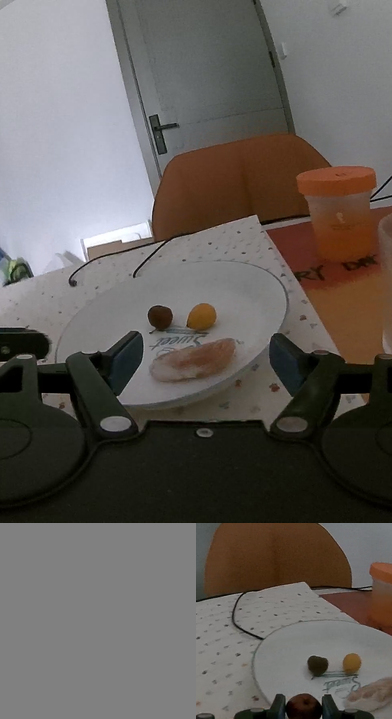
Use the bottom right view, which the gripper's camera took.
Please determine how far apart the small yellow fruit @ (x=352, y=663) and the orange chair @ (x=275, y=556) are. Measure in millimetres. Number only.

542

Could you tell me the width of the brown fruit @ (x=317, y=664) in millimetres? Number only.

25

